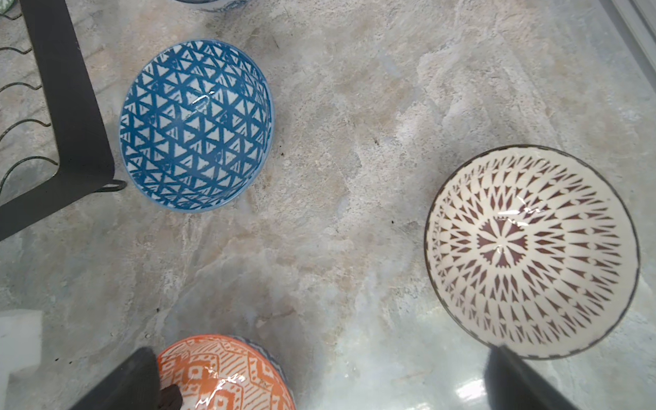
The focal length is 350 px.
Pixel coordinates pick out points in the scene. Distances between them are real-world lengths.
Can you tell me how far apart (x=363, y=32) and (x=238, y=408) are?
0.297m

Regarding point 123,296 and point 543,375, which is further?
point 123,296

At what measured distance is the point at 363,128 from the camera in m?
0.279

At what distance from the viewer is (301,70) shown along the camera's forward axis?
0.944 ft

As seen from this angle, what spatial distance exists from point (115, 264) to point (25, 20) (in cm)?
19.2

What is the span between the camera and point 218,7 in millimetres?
255

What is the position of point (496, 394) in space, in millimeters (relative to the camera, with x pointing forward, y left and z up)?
(100, -46, -47)

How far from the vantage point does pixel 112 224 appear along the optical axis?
30.8 centimetres

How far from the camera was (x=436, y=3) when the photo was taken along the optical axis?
0.894 ft

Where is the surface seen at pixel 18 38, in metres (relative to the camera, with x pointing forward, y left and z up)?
(0.303, 0.286, 0.145)

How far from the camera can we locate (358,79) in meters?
0.280

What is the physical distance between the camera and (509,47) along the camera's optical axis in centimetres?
26.4

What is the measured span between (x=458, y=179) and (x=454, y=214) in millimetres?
34

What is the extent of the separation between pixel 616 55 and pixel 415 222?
19.0 centimetres

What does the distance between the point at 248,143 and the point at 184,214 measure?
82 mm

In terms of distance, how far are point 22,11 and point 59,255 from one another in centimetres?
19.2

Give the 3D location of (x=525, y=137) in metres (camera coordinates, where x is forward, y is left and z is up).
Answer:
(0.261, -0.149, 0.049)

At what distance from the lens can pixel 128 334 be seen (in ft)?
0.993

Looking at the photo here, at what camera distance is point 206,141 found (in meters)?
0.288

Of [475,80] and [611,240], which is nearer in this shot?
[611,240]

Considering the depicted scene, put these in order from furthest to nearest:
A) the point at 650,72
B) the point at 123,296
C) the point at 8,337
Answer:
1. the point at 123,296
2. the point at 650,72
3. the point at 8,337

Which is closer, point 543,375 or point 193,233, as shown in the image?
point 543,375

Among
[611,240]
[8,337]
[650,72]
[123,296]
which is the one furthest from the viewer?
[123,296]
